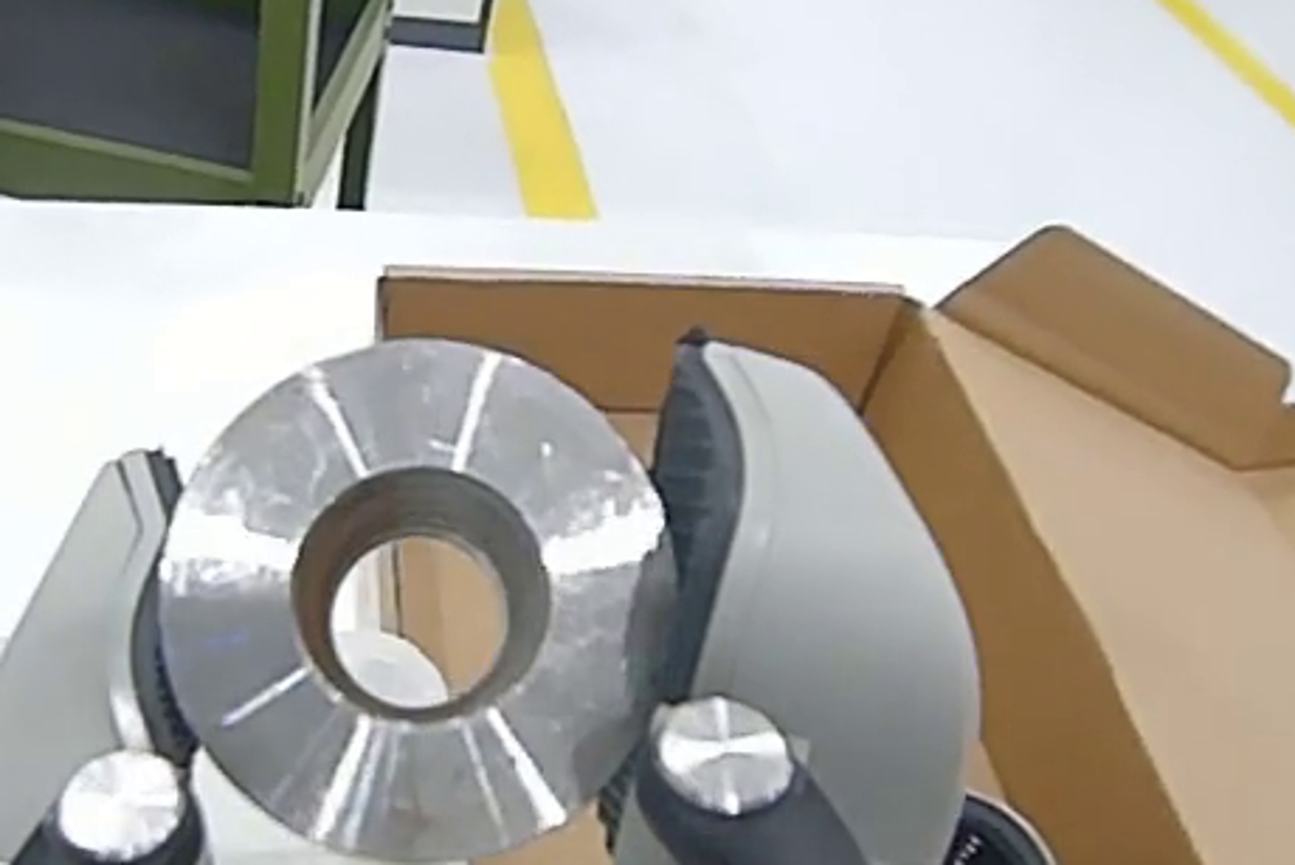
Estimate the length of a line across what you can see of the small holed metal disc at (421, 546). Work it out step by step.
Actual span ≈ 4.1 cm
Opposite edges: (358, 855), (463, 344)
Apparent span = √((463 − 358)² + (855 − 344)²) = 522 px
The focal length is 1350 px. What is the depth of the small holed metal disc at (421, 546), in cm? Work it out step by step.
Distance = focal length × actual span ÷ apparent span = 1350 × 4.1 ÷ 522 = 10.6 cm
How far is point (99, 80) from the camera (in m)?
1.070
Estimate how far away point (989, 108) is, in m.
2.161
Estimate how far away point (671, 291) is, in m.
0.519
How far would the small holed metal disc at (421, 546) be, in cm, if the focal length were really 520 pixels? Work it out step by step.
Distance = focal length × actual span ÷ apparent span = 520 × 4.1 ÷ 522 = 4.1 cm
